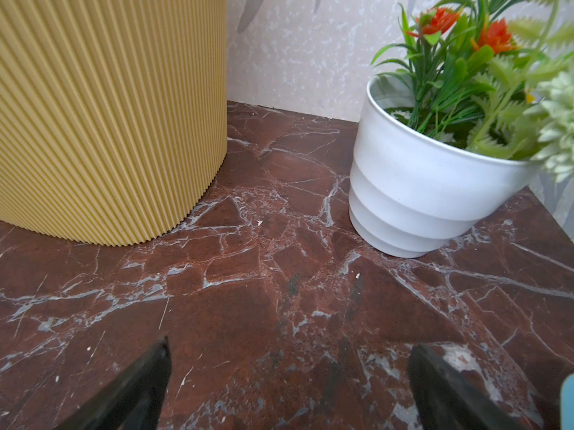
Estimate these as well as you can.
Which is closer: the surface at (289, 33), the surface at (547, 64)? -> The surface at (547, 64) is nearer.
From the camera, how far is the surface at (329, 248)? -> Roughly 22.6 centimetres from the viewpoint.
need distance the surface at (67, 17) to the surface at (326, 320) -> The distance is about 21.2 centimetres.
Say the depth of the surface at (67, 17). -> 10.2 centimetres.
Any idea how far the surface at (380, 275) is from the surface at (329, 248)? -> Just about 4.9 centimetres.
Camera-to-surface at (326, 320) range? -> I'd say 18.3 centimetres.
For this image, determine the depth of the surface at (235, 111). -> It's about 38.3 centimetres away.
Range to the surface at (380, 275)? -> Maybe 21.4 centimetres.
